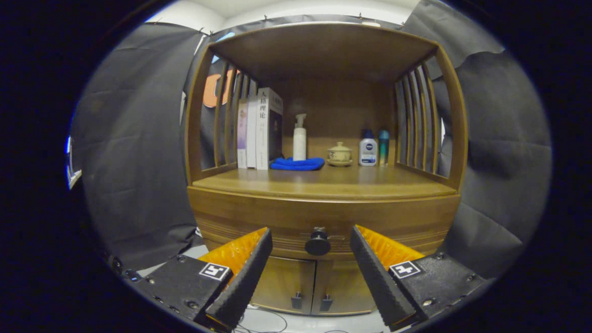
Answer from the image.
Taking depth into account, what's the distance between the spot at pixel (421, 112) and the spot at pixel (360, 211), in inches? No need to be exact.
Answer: 14 inches
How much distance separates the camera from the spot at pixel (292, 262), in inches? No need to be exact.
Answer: 10 inches
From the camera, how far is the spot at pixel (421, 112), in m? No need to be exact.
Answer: 0.32 meters
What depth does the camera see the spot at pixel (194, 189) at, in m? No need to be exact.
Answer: 0.27 meters
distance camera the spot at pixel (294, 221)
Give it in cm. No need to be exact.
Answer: 24 centimeters
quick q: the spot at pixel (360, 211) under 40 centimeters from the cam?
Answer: yes
